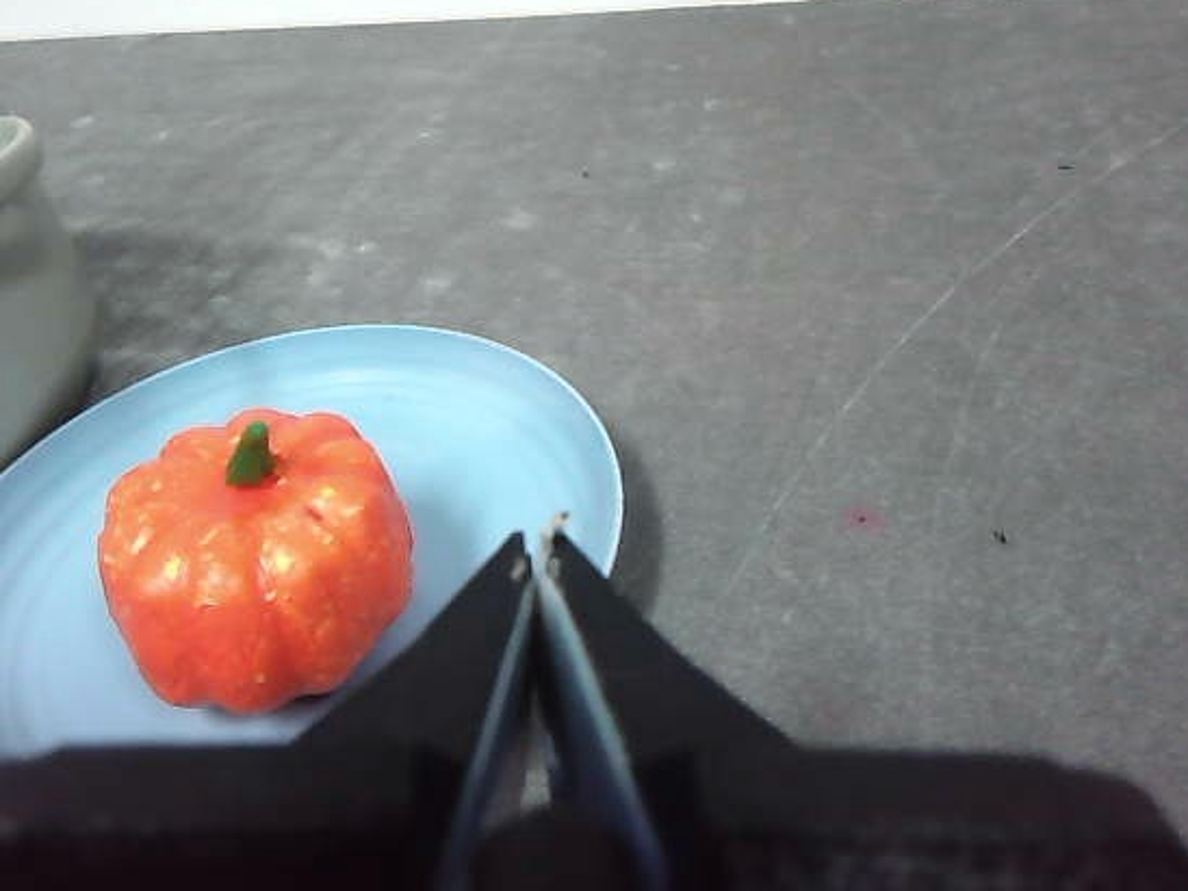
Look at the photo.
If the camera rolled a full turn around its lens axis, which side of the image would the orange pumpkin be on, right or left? left
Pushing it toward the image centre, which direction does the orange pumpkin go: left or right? right
